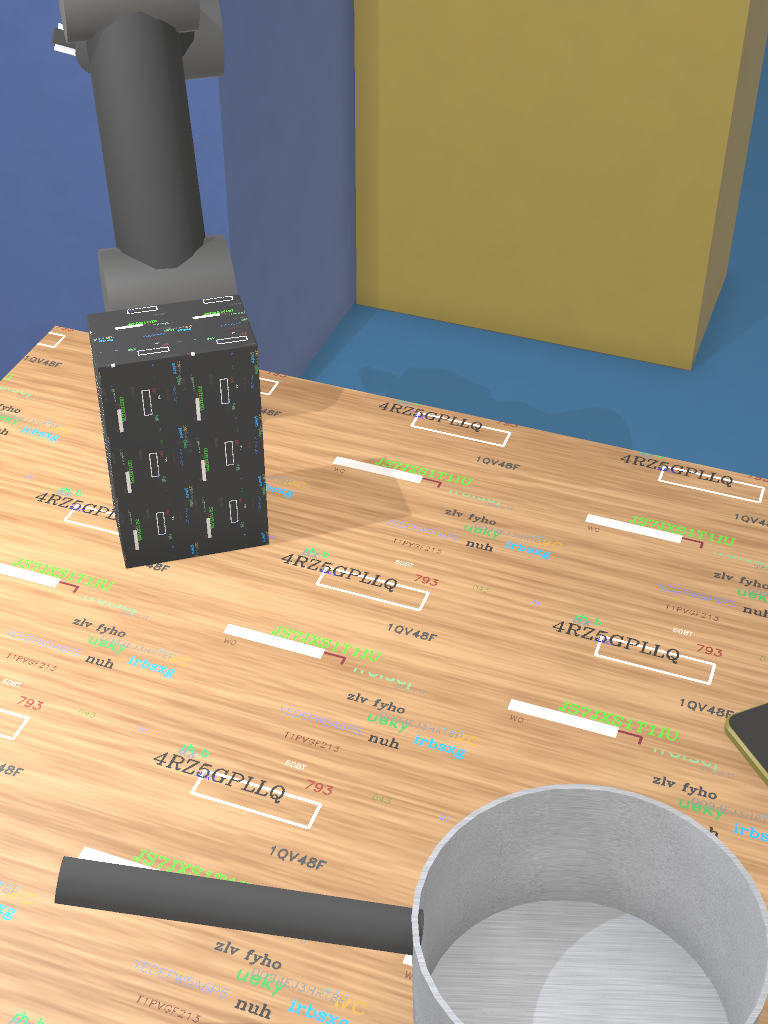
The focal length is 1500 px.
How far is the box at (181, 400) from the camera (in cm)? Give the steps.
True size ~ 17.9 cm
Opposite edges: (168, 304), (203, 555)
Size in the image = sqrt((203 - 168)**2 + (555 - 304)**2) = 253 px
Depth = focal length * true size / size in the image = 1500 * 17.9 / 253 = 106.1 cm
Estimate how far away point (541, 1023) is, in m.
0.771
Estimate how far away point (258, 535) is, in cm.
105.7
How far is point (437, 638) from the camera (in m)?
0.994
